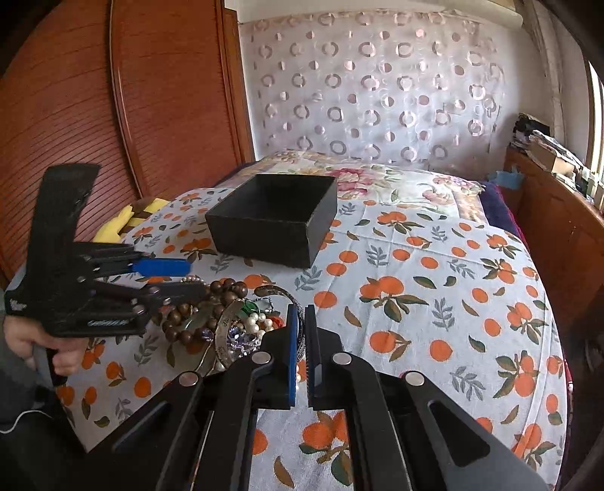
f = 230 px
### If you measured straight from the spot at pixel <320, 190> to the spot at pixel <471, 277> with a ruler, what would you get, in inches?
8.8

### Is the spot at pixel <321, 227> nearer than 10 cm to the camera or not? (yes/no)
No

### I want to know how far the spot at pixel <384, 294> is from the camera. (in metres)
0.211

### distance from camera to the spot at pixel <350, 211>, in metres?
0.336

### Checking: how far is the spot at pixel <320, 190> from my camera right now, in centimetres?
31.2

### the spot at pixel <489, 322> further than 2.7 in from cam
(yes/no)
Yes

